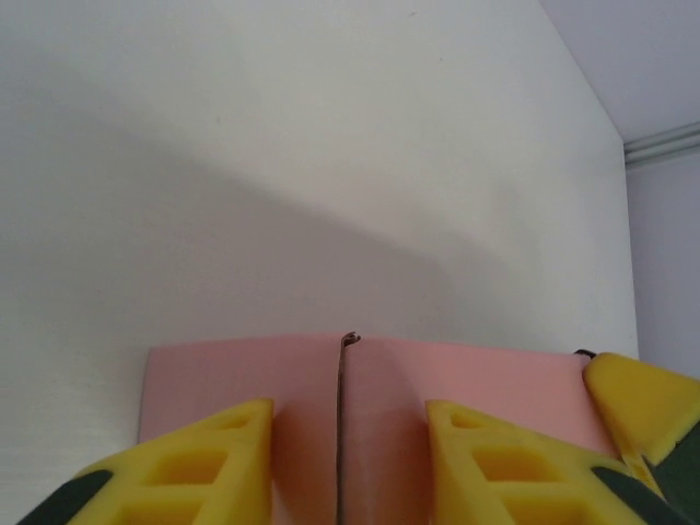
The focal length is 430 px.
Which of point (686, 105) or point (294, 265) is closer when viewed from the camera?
point (294, 265)

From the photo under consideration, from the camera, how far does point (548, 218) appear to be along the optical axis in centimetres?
44.3

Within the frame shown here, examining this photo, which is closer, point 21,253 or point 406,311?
point 21,253

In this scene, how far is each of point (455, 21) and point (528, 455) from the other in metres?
0.375

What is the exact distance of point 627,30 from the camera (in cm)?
53.9

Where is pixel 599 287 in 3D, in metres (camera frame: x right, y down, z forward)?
(0.322, 0.031, 0.538)

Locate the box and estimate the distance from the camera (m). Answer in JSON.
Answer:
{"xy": [208, 372], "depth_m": 0.125}

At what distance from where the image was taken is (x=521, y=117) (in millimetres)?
429

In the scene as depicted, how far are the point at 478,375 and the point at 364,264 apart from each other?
12.8cm

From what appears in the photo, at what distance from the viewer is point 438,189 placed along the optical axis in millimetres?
304

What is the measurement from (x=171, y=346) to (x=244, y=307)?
0.041m

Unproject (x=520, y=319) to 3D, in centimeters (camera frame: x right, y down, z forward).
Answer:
(15.0, 4.9, 36.8)

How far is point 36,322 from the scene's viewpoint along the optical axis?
133 millimetres

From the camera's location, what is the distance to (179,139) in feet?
0.571

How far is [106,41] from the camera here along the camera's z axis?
0.521 feet

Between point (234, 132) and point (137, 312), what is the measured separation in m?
0.089

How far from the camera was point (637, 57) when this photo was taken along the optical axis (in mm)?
575

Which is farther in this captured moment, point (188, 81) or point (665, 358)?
point (665, 358)
